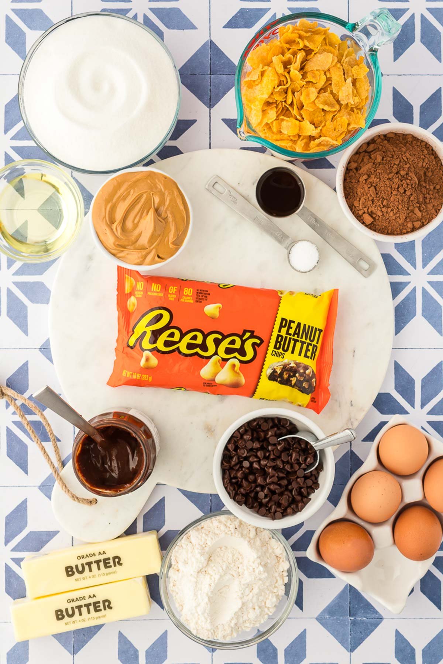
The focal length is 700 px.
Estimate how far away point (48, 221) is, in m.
0.622
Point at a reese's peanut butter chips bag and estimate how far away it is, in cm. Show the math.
Position in the image: (225, 338)
Edges: (119, 325), (330, 352)
Span in pixels = sqrt((330 - 119)^2 + (352 - 325)^2) = 213 px
True span ≈ 18.2 cm
Depth = focal length * true span / span in pixels = 700 * 18.2 / 213 = 59.8 cm
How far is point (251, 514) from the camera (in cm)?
57.2
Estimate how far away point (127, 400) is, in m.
0.618
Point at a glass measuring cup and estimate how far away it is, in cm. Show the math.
Position in the image: (345, 30)
Edges: (237, 132), (393, 18)
Span in pixels = sqrt((393 - 237)^2 + (132 - 18)^2) = 193 px
True span ≈ 16.0 cm
Depth = focal length * true span / span in pixels = 700 * 16.0 / 193 = 58.0 cm
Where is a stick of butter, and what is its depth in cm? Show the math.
Position in the image: (92, 564)
Edges: (25, 578), (159, 549)
Span in pixels = sqrt((159 - 25)^2 + (578 - 549)^2) = 137 px
True span ≈ 12.1 cm
Depth = focal length * true span / span in pixels = 700 * 12.1 / 137 = 61.8 cm
